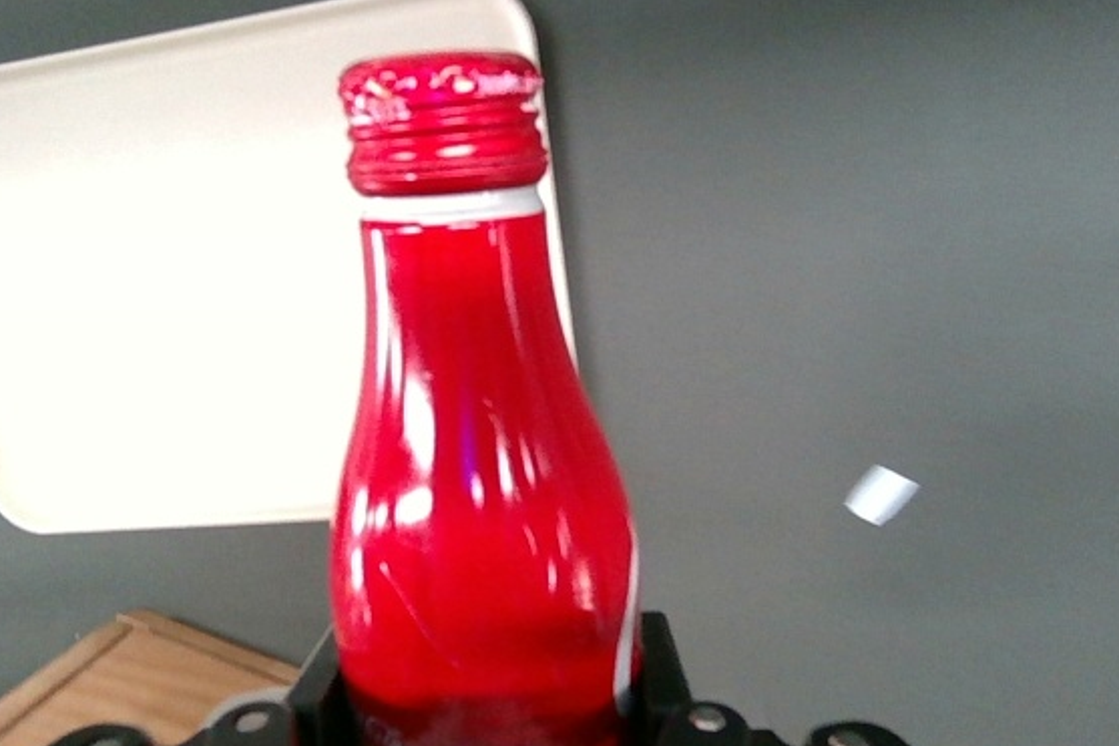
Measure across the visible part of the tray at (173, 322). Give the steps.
True size ≈ 26.2 cm
Opposite edges: (195, 28), (291, 519)
Size in the image = √((291 - 195)² + (519 - 28)²) = 500 px
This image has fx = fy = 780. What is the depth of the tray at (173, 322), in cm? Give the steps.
Distance from the camera = focal length × true size / size in the image = 780 × 26.2 / 500 = 40.9 cm
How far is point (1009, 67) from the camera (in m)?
0.331
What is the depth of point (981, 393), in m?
0.369
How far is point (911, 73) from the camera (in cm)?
33.8
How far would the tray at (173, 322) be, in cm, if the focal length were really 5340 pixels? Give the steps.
Distance from the camera = focal length × true size / size in the image = 5340 × 26.2 / 500 = 279.8 cm
